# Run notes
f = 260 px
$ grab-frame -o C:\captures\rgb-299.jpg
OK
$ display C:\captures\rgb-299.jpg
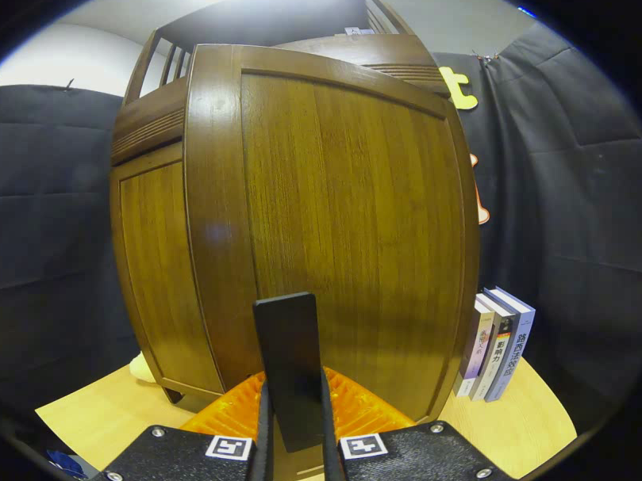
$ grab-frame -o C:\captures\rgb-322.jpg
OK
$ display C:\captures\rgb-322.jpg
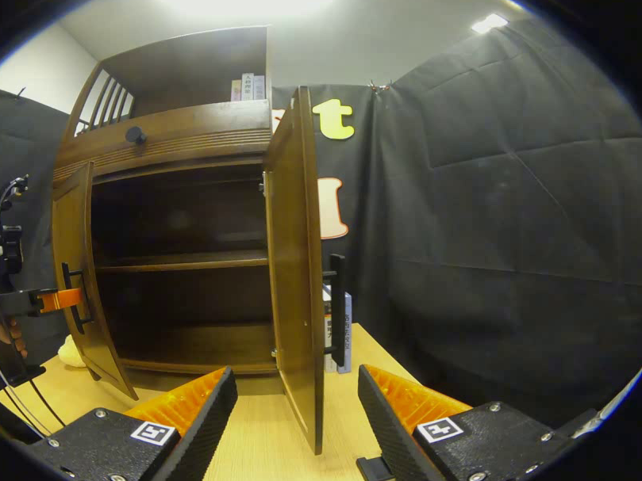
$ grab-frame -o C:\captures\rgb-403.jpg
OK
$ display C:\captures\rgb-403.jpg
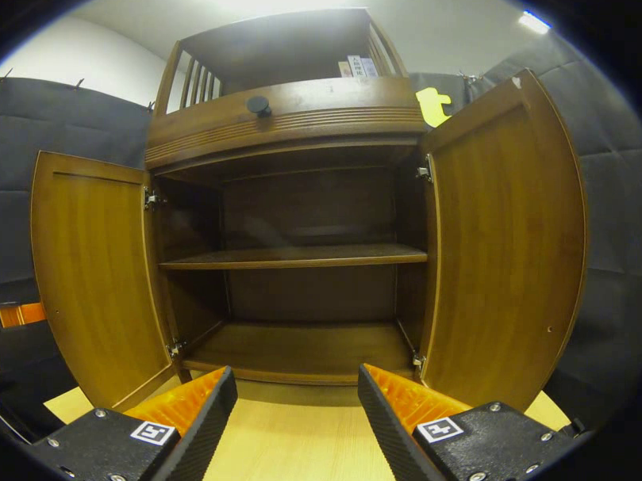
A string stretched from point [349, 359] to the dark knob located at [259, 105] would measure 633 mm.
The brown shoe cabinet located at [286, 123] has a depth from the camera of 417 mm.
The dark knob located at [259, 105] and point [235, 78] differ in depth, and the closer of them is the dark knob located at [259, 105].
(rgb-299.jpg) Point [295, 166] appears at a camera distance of 139 mm.
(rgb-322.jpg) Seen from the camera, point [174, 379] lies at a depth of 515 mm.
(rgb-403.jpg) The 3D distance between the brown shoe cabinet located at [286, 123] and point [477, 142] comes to 321 mm.
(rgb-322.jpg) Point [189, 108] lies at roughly 444 mm from the camera.
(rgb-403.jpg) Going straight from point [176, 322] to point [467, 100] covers 1761 mm.
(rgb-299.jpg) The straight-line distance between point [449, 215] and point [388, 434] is 183 mm.
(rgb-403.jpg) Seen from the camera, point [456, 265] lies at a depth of 336 mm.
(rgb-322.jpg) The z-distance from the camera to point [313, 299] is 210 mm.
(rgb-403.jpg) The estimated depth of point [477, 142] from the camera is 244 mm.
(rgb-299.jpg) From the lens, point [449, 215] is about 191 mm away.
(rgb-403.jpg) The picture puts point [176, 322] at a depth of 491 mm.
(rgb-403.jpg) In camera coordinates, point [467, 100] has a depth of 1075 mm.
